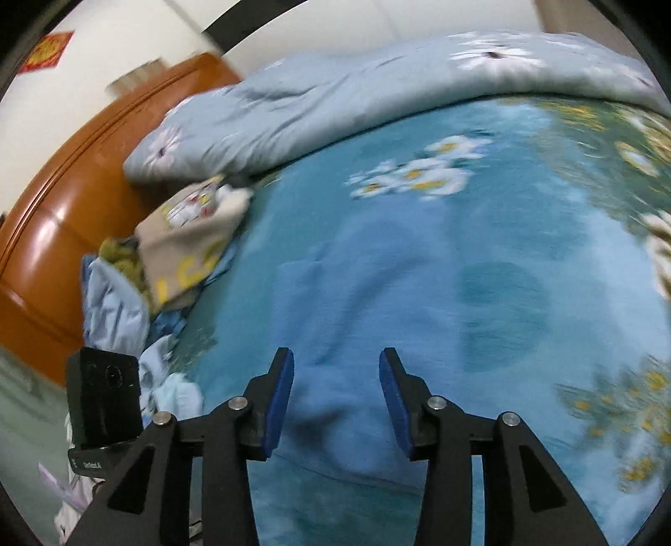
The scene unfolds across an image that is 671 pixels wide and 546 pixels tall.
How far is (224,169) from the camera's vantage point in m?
0.575

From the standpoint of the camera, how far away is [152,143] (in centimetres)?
55.2

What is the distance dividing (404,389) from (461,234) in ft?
0.666

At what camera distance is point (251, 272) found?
1.256 feet

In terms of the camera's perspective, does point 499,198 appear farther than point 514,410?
Yes

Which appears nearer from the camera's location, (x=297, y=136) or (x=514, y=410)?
(x=514, y=410)

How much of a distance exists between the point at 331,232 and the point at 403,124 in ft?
0.926

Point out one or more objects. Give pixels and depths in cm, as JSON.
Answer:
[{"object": "beige cloth", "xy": [185, 248], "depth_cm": 41.8}]

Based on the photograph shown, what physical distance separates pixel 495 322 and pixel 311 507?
0.725ft

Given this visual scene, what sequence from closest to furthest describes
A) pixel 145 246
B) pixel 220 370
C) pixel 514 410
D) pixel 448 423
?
1. pixel 448 423
2. pixel 514 410
3. pixel 220 370
4. pixel 145 246

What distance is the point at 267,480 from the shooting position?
0.193 metres

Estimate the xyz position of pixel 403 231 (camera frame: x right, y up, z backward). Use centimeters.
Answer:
(7.7, 6.4, -27.6)

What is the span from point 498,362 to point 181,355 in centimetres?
44.1

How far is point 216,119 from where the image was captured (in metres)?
0.593

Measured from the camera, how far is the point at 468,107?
1.121ft

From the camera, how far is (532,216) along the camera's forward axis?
0.197 metres

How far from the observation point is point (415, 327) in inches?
8.22

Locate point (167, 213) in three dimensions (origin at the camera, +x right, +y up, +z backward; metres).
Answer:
(-0.368, 0.163, -0.459)
